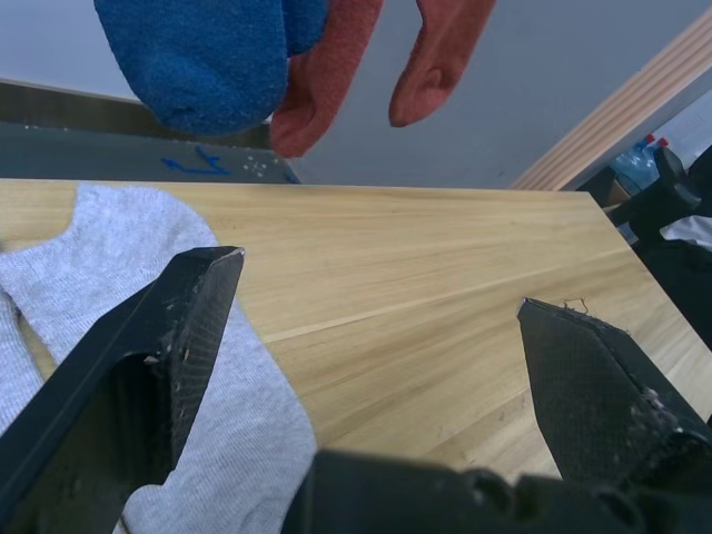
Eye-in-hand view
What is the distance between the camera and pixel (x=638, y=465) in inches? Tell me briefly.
The camera is separated from pixel (x=638, y=465) by 2.6 in.
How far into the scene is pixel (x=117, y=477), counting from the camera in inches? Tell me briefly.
From where the picture was taken, pixel (x=117, y=477) is about 2.5 in away.
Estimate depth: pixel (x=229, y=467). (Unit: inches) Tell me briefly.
Pixel (x=229, y=467) appears at a camera distance of 7.4 in.
